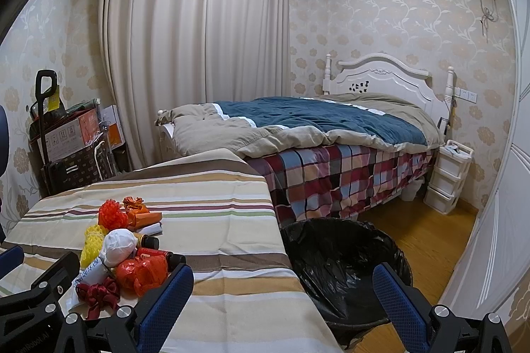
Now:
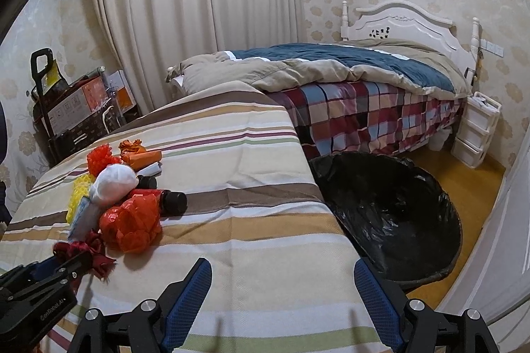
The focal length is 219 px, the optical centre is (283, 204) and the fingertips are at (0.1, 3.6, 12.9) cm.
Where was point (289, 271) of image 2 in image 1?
[265, 316]
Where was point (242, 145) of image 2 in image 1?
[229, 215]
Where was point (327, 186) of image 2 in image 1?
[298, 248]
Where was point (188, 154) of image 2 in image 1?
[184, 218]
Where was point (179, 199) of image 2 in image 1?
[181, 260]
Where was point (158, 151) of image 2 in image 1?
[159, 213]
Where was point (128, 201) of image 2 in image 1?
[146, 261]
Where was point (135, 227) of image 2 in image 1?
[152, 280]
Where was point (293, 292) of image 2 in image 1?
[268, 330]
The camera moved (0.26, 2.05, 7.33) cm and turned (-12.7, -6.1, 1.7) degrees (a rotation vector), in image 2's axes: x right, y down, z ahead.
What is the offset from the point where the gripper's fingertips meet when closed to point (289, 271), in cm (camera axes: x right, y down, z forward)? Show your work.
Same point in image 1: (265, 316)
Lens distortion: too large to triangulate
Estimated depth ~ 14.5 cm
Right of the camera ~ 0.4 cm
Down from the camera ~ 4.6 cm
Offset = (right, down, depth) - fingertips = (0.4, 4.6, 14.5) - (0.1, 3.6, 12.9) = (0.3, 1.0, 1.6) cm
Would closing now pinch that exact spot? maybe
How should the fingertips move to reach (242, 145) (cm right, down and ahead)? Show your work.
Same point in image 1: (229, 215)
Lens distortion: too large to triangulate
Estimated depth ~ 27.4 cm
Right of the camera ~ -5.4 cm
Down from the camera ~ -7.7 cm
Offset = (right, down, depth) - fingertips = (-5.4, -7.7, 27.4) - (0.1, 3.6, 12.9) = (-5.5, -11.3, 14.5) cm
Would closing now pinch that exact spot? no
